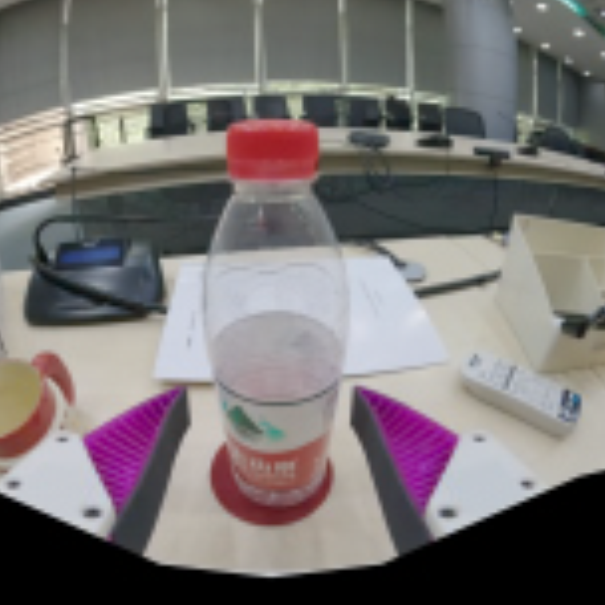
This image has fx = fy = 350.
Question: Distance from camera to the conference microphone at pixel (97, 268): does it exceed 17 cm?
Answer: yes

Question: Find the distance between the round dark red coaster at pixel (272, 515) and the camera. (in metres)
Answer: ~0.206 m

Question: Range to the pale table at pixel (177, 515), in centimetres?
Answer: ~19.7 cm

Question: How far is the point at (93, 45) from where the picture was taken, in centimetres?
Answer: ~292.8 cm

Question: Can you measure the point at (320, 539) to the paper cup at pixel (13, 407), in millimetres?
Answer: ~212 mm

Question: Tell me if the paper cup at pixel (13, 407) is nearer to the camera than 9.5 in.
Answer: yes

